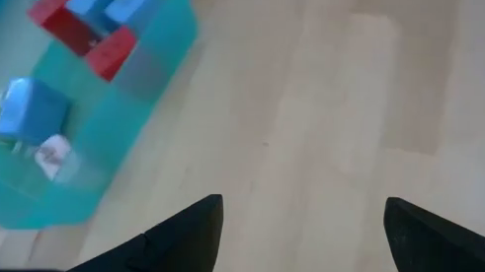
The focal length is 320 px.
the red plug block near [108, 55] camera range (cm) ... 27.5
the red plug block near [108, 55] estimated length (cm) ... 4.7
